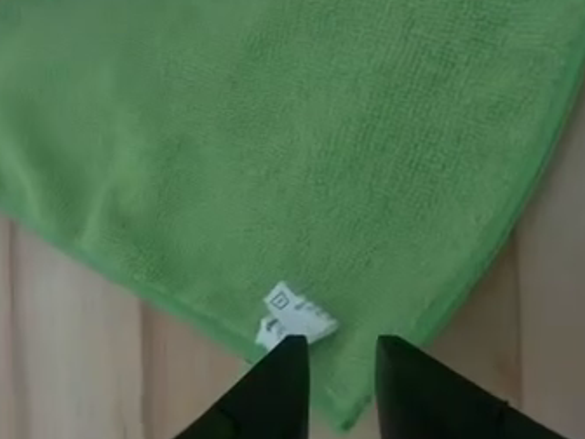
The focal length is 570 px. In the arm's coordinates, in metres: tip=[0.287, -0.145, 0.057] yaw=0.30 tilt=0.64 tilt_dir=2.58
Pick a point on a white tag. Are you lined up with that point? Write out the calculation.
White tag: at (295, 319)
Spot straight below the gripper: (431, 356)
Error right in the picture ≈ -0.041 m
Error up in the picture ≈ 0.012 m
Picture right, in the arm's axes = (cos(yaw), sin(yaw)) = (cos(0.30), sin(0.30)) = (0.955, 0.296)
Picture up, in the arm's axes = (-sin(yaw), cos(yaw)) = (-0.296, 0.955)
Move = error right * picture right + error up * picture up = -0.041 * (0.955, 0.296) + 0.012 * (-0.296, 0.955) = (-0.043, -0.001) m
Goal = tip + move = (0.287, -0.145) + (-0.043, -0.001) = (0.244, -0.146) m
Distance to move = sqrt((-0.043)^2 + (-0.001)^2) = 0.043 m
Lined up (within 0.02 m)? 0.043 >= 0.02, so no
